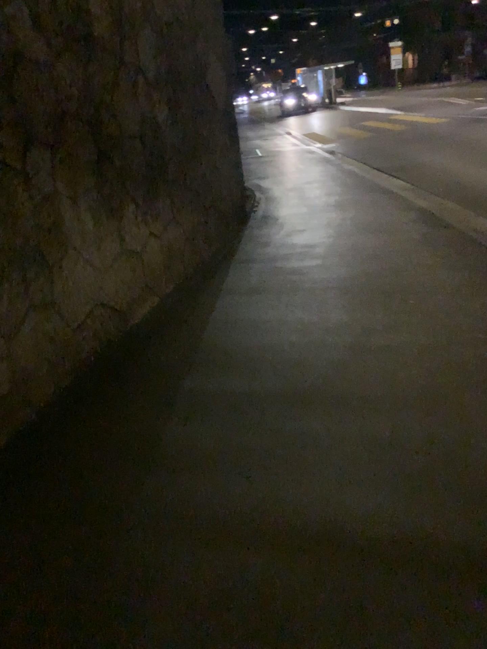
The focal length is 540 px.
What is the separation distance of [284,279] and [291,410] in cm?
195

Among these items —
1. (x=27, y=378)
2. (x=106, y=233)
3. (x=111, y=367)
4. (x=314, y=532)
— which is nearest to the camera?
(x=314, y=532)

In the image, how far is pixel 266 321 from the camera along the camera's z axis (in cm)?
367

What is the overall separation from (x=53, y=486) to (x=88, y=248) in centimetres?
157

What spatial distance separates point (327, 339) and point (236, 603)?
6.25 ft

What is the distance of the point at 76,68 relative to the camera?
3.20 m

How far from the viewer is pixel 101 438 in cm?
256

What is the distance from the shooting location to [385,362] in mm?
2994

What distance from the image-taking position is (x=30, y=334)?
9.21ft

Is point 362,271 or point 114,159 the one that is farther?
point 362,271

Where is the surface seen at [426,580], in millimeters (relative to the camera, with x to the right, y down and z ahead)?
(573, 821, 1668)

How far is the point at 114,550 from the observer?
1.91 meters

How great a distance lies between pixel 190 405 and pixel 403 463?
3.61 feet

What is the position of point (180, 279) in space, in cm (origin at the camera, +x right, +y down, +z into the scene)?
(-54, -34, 465)

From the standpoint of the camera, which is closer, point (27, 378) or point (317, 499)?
point (317, 499)

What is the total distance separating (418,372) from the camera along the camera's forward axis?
9.38 feet

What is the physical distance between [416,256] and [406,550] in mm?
3261

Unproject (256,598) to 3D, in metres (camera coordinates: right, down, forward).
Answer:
(0.04, 0.88, 1.67)

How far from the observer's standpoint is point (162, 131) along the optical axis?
14.3 ft

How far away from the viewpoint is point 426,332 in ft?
10.8

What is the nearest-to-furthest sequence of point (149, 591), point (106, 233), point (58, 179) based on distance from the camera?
1. point (149, 591)
2. point (58, 179)
3. point (106, 233)

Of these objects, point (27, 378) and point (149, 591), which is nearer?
point (149, 591)

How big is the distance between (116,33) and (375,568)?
11.9 feet
